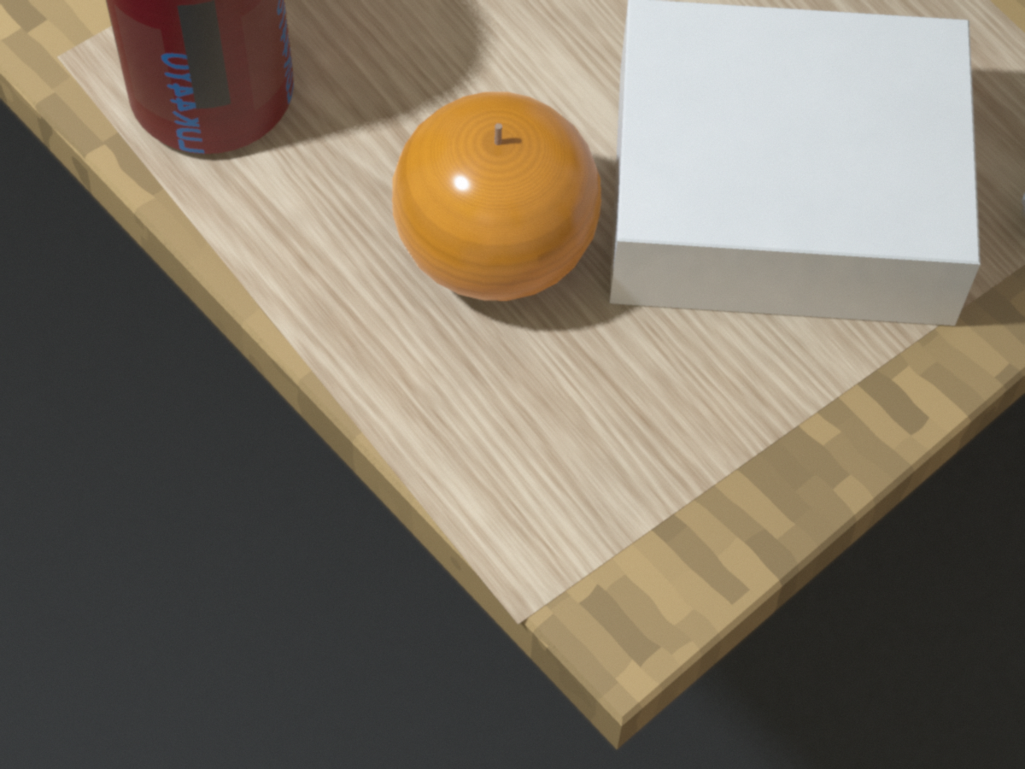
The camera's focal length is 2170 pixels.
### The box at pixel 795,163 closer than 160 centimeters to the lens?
yep

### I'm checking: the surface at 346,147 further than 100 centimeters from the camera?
nope

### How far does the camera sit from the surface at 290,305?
82.5 centimeters

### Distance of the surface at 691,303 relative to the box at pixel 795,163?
6.6 centimeters

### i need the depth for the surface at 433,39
88.4 centimeters

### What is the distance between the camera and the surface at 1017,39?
89.0 centimeters

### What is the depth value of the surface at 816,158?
80.4 centimeters

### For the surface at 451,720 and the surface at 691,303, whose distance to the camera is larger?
the surface at 451,720

